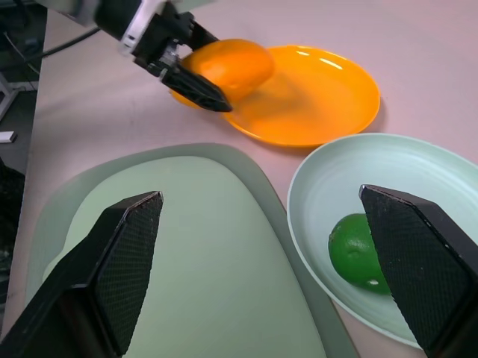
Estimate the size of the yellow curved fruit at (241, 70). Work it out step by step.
Actual size: about 6.4 cm
Opposite edges: (208, 45), (260, 84)
Size in the image = sqrt((260 - 208)^2 + (84 - 45)^2) = 65 px
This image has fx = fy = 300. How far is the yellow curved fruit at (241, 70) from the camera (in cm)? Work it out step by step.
Distance = focal length * actual size / size in the image = 300 * 6.4 / 65 = 29.5 cm
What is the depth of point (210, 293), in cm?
21.4
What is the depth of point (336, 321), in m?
0.196
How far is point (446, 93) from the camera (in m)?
0.362
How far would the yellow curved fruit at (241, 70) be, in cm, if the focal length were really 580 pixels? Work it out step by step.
Distance = focal length * actual size / size in the image = 580 * 6.4 / 65 = 57.1 cm
